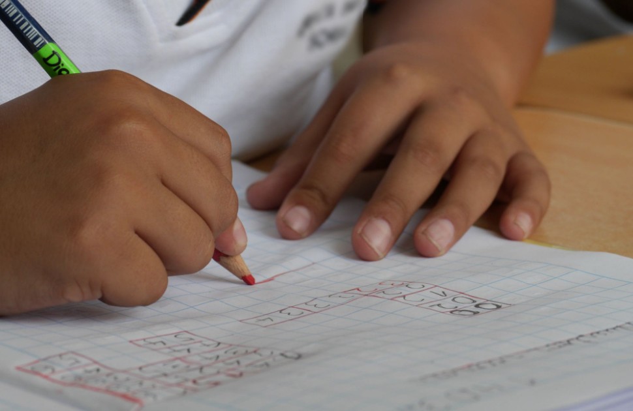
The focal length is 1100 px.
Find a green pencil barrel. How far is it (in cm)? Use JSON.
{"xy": [55, 60], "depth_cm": 26.3}
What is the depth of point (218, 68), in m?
0.359
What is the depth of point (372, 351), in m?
0.228
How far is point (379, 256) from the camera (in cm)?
28.7
